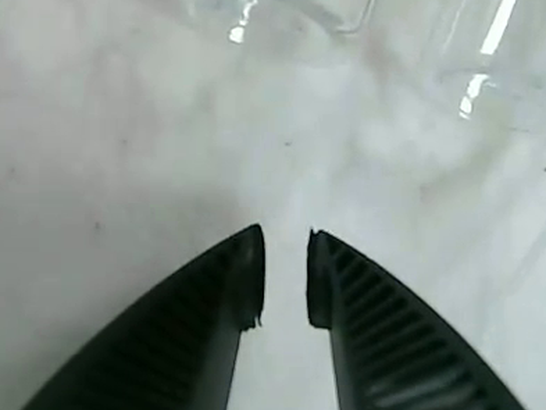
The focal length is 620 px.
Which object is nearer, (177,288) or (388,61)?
(177,288)

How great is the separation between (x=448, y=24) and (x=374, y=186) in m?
0.052

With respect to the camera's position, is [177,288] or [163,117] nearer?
[177,288]

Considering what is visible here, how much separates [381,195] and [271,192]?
0.099 feet

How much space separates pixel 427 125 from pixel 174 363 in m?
0.104

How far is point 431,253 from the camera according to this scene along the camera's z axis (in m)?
0.170

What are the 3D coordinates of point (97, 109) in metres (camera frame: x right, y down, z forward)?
(-0.043, -0.024, 0.159)

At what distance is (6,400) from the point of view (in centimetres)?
15.2

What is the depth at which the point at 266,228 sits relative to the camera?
165mm

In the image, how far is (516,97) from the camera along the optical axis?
177mm

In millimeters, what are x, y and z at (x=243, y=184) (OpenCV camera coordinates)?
(-8, -5, 164)

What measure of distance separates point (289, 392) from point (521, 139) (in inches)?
3.79

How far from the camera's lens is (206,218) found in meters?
0.162

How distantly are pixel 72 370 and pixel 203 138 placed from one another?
0.079 metres

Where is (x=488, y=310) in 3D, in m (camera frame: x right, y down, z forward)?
(0.059, 0.029, 0.170)

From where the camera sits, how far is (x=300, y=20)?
0.167 m

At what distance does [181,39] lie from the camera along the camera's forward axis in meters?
0.162

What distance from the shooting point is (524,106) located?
0.177 meters

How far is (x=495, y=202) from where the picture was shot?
174mm

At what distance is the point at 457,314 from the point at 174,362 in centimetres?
9.7

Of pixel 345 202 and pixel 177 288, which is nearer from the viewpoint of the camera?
pixel 177 288
